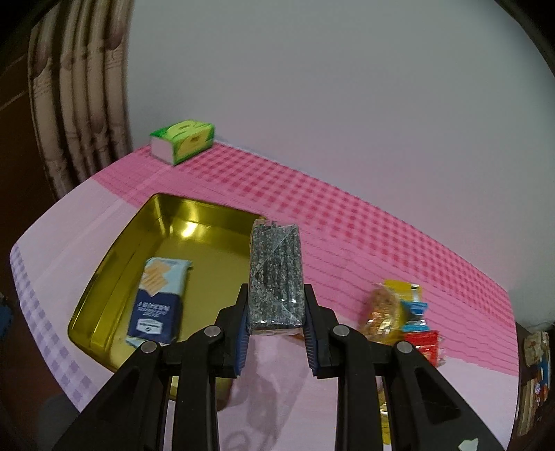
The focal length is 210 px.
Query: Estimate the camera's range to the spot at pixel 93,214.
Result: 283 millimeters, roughly.
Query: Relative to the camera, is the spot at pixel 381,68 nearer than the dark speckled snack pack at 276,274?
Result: No
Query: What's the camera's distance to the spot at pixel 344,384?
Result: 52 millimeters, roughly.
